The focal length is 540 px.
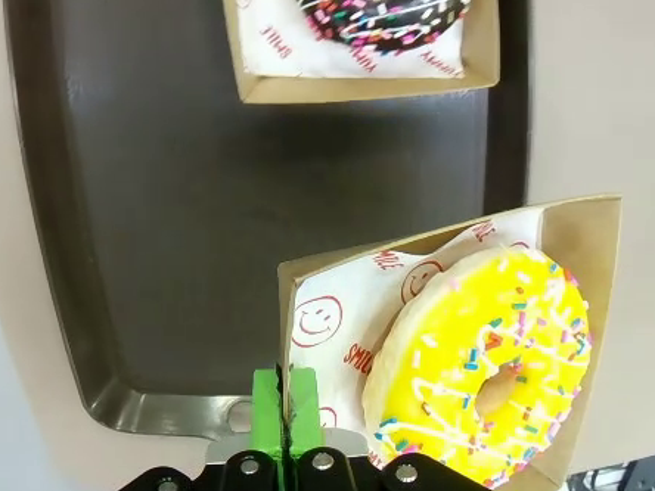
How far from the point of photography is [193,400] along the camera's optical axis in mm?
362

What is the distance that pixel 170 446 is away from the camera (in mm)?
384

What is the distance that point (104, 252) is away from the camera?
32.1cm

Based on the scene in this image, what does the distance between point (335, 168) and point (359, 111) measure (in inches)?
1.41

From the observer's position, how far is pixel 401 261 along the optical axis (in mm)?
161

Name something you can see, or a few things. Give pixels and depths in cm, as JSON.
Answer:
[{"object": "box", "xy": [586, 274], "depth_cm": 18.5}, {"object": "yellow donut", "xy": [477, 361], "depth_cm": 16.2}]

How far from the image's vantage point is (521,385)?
180 mm

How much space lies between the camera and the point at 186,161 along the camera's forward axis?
300 millimetres

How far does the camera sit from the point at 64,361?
355 mm

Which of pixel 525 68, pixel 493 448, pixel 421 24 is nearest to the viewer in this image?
pixel 493 448

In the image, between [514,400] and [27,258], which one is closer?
[514,400]

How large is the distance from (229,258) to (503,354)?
0.199 meters

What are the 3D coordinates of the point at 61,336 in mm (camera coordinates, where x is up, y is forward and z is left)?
(-67, 347, 190)

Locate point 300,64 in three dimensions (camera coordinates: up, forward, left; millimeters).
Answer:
(96, 271, 13)

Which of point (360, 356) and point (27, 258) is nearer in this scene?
point (360, 356)

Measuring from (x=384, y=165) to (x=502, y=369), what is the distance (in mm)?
156

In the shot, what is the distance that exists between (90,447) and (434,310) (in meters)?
0.355

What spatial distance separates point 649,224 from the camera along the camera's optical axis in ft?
1.079
